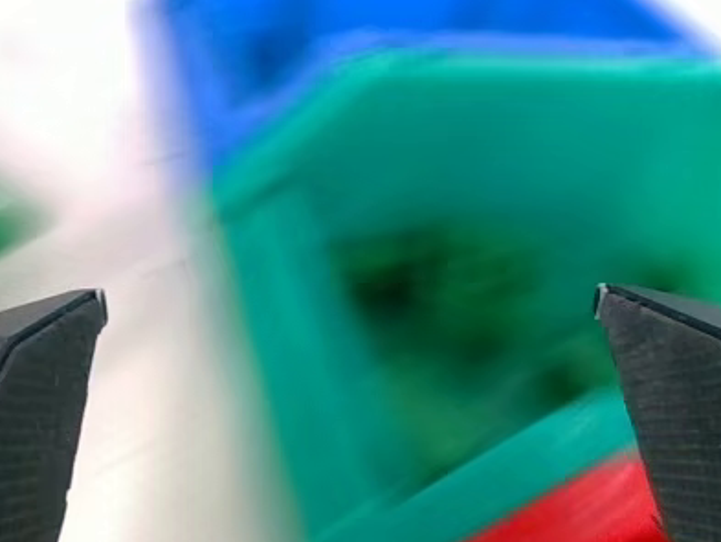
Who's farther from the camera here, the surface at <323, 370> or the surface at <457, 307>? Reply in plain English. Of the two, the surface at <323, 370> and the surface at <457, 307>, the farther is the surface at <457, 307>.
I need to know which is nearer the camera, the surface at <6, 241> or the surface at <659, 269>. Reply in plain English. Between the surface at <6, 241> and the surface at <659, 269>, the one more in the foreground is the surface at <6, 241>.
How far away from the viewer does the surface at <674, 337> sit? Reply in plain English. From the lens, the surface at <674, 337> is about 8.7 centimeters away.
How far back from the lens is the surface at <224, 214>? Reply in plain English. The depth of the surface at <224, 214> is 20.6 centimeters.
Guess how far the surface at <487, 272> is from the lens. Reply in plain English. The distance from the camera to the surface at <487, 272> is 23.4 centimeters.
